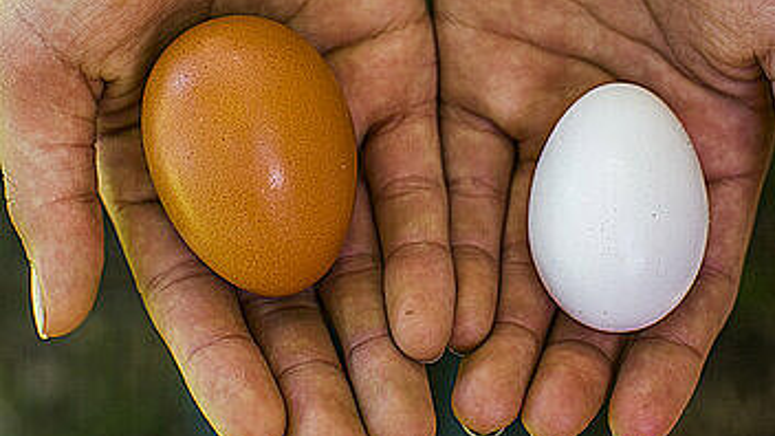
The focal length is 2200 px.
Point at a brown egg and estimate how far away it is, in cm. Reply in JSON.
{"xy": [252, 153], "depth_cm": 45.2}
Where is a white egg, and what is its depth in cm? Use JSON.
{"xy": [617, 210], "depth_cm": 45.7}
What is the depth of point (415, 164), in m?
0.480
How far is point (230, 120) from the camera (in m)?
0.453
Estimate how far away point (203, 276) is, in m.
0.457
